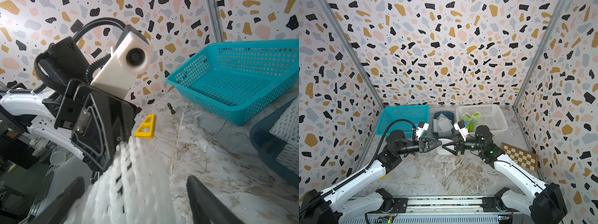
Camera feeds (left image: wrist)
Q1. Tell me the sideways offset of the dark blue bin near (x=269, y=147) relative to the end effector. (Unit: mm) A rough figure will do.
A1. 299 mm to the right.

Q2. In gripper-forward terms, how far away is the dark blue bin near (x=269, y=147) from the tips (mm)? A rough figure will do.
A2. 158 mm.

